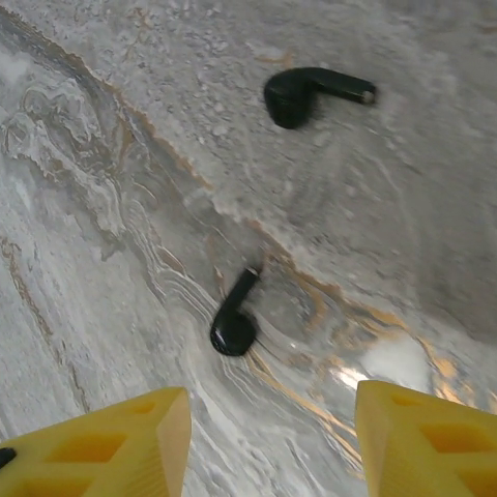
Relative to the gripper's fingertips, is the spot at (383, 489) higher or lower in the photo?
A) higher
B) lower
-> B
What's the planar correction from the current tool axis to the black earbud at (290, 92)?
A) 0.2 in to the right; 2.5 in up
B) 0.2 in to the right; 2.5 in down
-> A
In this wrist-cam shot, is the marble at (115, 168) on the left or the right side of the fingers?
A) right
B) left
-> B
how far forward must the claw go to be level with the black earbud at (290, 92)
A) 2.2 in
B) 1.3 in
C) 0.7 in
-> A
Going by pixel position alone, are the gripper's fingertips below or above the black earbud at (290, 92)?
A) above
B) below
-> B
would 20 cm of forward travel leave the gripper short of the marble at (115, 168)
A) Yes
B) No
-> B
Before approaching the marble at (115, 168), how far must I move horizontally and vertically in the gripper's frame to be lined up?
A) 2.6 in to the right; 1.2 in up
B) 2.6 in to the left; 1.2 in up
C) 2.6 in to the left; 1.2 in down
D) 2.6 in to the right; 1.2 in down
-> B
